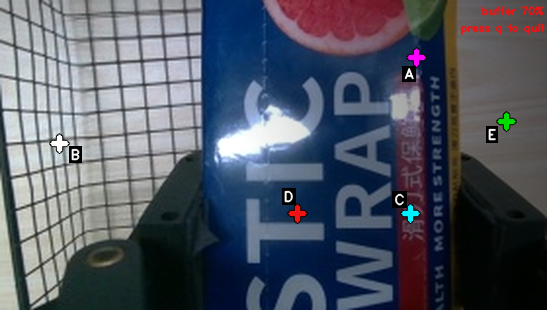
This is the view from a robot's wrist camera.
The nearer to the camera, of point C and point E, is point C.
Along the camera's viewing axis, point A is 68 millimetres out.
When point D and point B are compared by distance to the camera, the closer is point D.
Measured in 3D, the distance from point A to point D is 32 millimetres.
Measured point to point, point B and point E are 257 millimetres apart.
